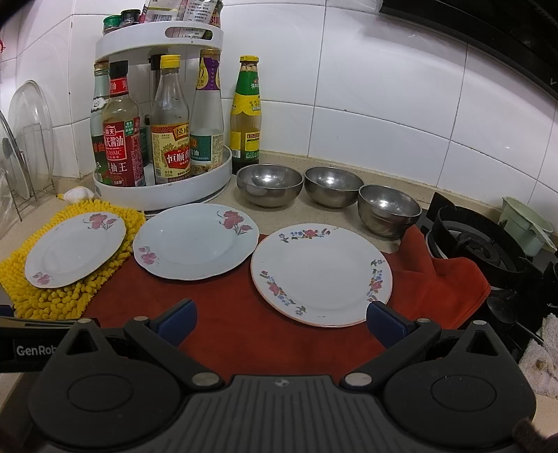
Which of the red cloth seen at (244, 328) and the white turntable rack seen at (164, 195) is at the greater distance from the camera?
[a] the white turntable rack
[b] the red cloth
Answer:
a
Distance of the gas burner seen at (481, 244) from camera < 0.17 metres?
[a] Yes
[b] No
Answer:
b
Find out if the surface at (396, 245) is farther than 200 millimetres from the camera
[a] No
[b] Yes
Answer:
b
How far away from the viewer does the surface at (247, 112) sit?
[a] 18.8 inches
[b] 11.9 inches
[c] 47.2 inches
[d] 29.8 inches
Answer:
a
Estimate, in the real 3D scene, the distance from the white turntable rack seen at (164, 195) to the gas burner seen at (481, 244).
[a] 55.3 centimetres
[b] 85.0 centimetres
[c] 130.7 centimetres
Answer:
a
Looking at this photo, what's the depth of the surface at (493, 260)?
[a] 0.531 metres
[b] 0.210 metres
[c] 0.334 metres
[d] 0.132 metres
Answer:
c
